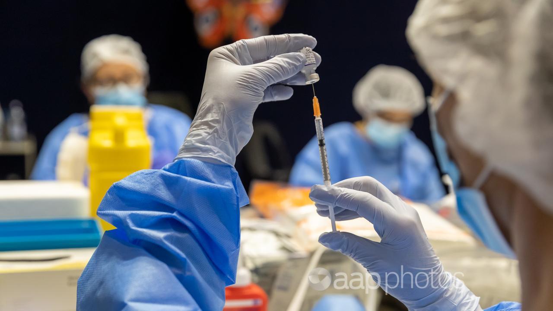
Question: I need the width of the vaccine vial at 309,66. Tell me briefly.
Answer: The span of the vaccine vial at 309,66 from edge to edge is 16 mm.

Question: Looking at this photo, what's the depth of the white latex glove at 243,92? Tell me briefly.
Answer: The white latex glove at 243,92 has a depth from the camera of 773 mm.

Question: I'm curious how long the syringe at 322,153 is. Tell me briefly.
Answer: Physically, the syringe at 322,153 is about 145 mm in length.

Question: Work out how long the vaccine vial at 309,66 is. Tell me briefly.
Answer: The overall length of the vaccine vial at 309,66 works out to 38 mm.

